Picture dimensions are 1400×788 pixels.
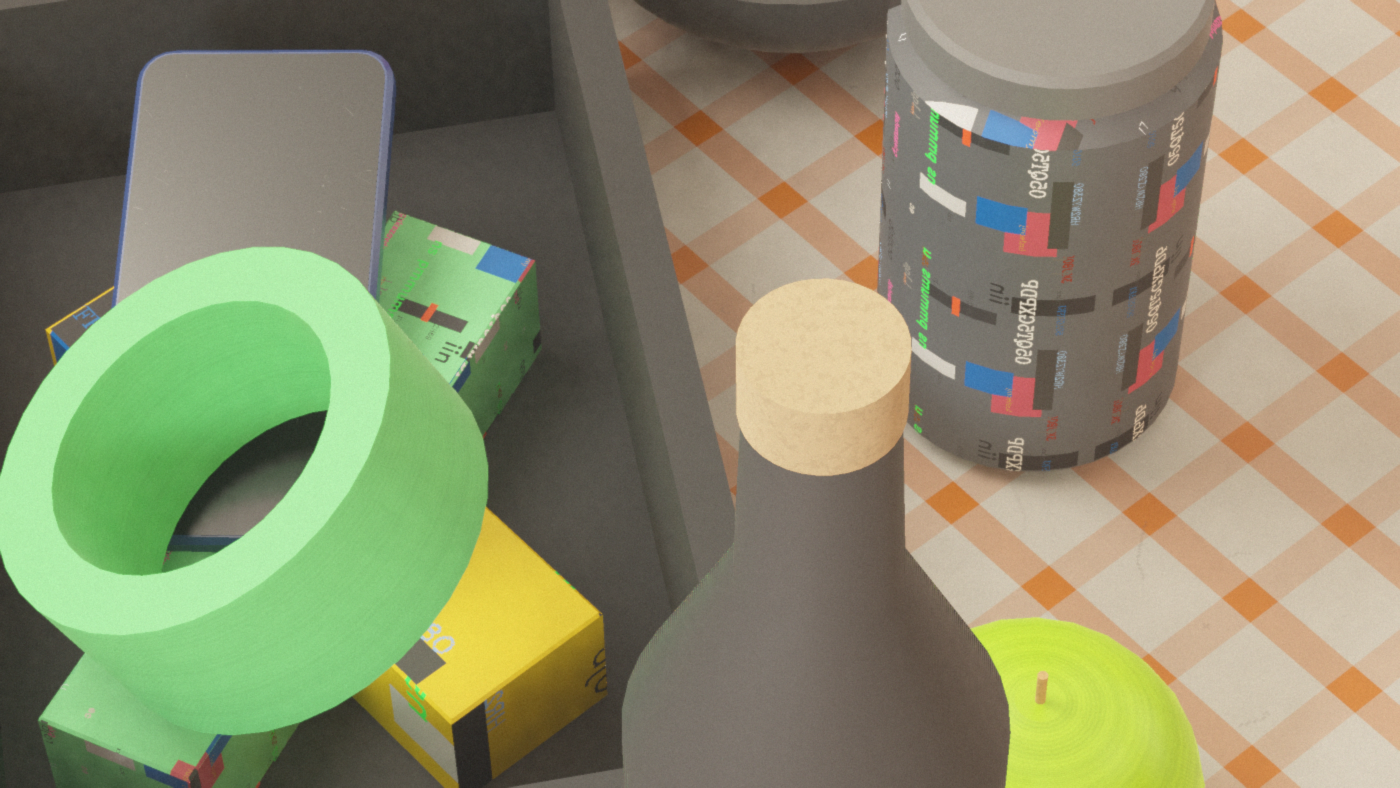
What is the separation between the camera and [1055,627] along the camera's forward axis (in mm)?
870

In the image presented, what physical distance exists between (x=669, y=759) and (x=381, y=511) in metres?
0.16

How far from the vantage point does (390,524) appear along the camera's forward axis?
83.5 cm

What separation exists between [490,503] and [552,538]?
2.1cm

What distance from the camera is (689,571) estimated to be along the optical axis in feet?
2.92

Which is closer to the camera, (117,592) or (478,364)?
(117,592)

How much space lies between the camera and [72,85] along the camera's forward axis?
102.2 centimetres

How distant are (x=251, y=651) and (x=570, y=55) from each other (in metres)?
0.23

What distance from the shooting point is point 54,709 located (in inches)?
35.08

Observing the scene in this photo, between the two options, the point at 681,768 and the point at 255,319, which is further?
the point at 255,319

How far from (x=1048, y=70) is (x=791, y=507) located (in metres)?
0.26

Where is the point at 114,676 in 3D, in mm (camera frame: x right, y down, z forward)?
(-138, 67, 863)

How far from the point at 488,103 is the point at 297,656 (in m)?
0.27

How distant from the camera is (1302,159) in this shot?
1.06m

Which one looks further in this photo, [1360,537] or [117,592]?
[1360,537]

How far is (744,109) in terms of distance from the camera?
1.07 meters

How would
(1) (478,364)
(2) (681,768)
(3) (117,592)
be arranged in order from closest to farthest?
(2) (681,768), (3) (117,592), (1) (478,364)

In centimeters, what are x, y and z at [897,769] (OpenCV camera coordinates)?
(3.7, 7.0, 68.1)

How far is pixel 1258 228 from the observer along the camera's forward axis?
1039 mm

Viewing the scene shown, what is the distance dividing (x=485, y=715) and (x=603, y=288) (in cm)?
15.2

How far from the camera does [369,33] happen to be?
1.03 metres

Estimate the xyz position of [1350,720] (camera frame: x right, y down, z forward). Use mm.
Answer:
(166, 83, 934)

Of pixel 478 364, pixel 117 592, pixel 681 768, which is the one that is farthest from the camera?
pixel 478 364
